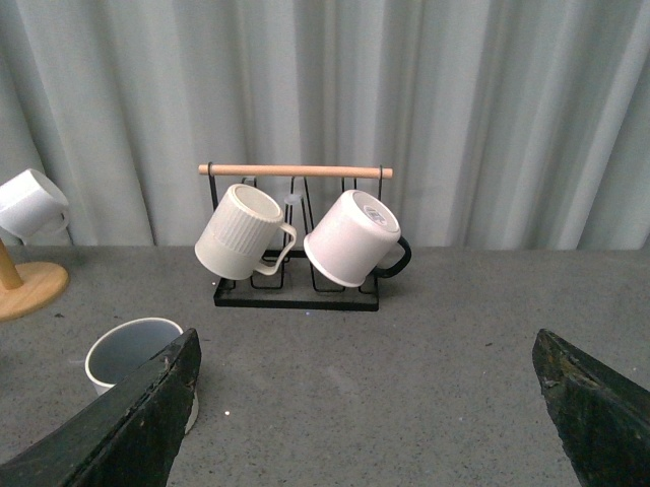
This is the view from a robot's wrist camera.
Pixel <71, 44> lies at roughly 52.7 centimeters from the camera.
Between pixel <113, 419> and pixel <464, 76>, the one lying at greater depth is pixel <464, 76>.
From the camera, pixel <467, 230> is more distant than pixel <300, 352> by 24.6 centimeters.
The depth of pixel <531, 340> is 50.2 centimeters.
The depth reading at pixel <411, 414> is 41.0 centimeters.
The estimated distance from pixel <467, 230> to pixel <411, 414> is 41.4 centimeters.
